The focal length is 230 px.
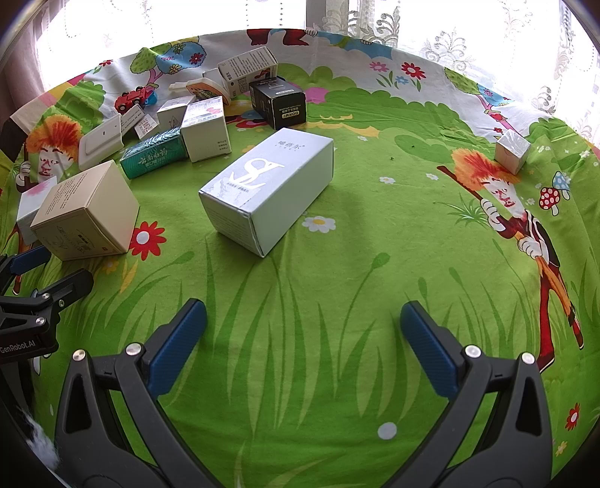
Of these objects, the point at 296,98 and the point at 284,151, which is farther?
the point at 296,98

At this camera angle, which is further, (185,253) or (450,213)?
(450,213)

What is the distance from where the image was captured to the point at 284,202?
12.5 centimetres

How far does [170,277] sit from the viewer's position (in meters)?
0.123

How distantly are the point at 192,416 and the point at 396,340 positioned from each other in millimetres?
110

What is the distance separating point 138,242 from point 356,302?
15.3 centimetres

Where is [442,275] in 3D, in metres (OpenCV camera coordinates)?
(0.087, 0.026, 0.124)

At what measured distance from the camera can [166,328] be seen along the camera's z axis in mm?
78

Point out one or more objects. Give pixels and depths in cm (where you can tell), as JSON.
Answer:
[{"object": "small silver cube", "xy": [512, 150]}, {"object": "white logo", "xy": [255, 167], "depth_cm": 12.7}, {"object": "black box", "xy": [277, 99], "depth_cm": 20.3}]

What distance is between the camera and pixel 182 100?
8.39 inches

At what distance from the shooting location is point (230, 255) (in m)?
0.133

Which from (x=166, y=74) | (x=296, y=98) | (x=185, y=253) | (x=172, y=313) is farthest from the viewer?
(x=166, y=74)

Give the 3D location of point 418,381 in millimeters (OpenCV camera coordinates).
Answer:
(57, 74, 88)

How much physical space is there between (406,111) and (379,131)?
0.312 feet

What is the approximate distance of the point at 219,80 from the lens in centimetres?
24.4

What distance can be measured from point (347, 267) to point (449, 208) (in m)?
0.106

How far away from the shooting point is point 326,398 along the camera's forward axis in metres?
0.086

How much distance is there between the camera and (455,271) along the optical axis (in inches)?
4.93
